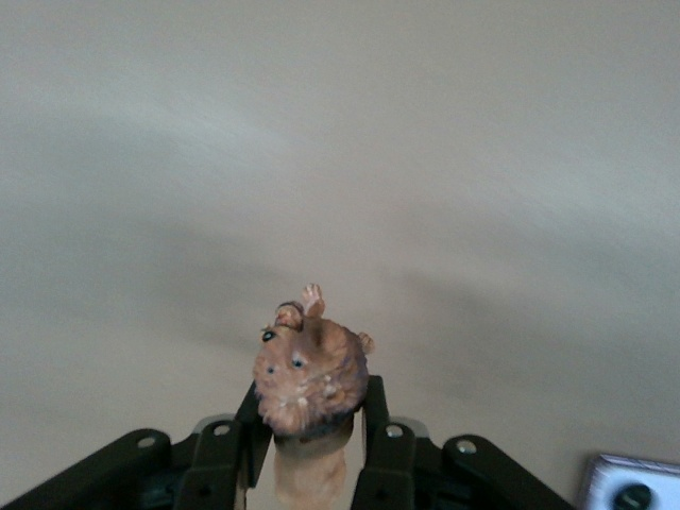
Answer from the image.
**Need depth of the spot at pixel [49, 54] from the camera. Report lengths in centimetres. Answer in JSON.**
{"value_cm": 27.5}

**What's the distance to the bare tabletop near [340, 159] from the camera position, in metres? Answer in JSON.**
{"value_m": 0.272}

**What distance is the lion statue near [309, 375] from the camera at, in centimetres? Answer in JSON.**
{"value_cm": 11.5}

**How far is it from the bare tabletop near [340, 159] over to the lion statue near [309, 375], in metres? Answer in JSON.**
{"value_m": 0.186}

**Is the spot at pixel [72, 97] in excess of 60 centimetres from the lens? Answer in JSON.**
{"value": false}

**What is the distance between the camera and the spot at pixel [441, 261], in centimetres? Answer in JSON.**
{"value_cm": 27.9}

